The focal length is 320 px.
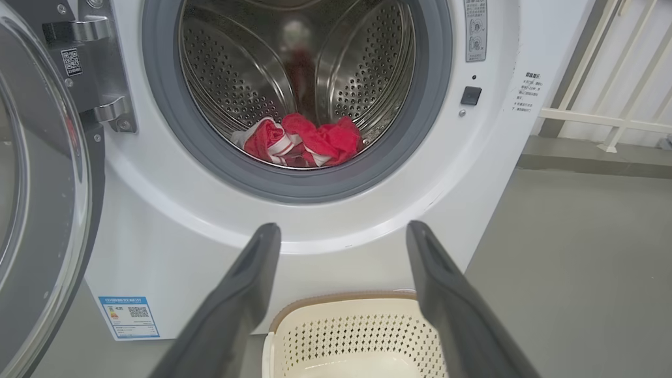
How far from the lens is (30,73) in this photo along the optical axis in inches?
6.87

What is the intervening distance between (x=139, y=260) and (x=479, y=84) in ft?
1.678

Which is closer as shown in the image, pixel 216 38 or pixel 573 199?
pixel 216 38

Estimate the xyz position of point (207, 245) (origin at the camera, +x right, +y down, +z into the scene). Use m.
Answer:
(-0.178, 0.078, 0.446)

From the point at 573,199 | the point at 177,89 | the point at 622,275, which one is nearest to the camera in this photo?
the point at 177,89

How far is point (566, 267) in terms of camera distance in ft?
2.796

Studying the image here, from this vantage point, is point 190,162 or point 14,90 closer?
point 14,90

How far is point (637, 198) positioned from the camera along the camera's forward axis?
122.3 cm

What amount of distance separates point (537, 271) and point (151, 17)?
0.969 m

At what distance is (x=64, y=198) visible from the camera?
0.215 metres

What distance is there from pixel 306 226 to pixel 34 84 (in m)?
0.345

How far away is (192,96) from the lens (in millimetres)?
384

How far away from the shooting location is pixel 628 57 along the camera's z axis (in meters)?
1.281

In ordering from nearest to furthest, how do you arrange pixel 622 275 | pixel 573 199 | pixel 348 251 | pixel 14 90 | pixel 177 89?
pixel 14 90 → pixel 177 89 → pixel 348 251 → pixel 622 275 → pixel 573 199

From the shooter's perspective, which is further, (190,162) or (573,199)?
(573,199)

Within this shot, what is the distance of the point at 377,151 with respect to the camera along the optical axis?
1.452ft

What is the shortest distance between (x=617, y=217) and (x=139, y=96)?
1.449 metres

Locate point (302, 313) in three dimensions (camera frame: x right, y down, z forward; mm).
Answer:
(-53, 198, 511)

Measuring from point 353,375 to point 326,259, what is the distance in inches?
8.75

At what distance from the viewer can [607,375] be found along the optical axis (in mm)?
595

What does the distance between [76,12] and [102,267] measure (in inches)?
13.31

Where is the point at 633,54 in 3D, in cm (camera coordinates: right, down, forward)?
(130.2, -58.7, 129.4)

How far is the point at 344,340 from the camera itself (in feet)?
1.856
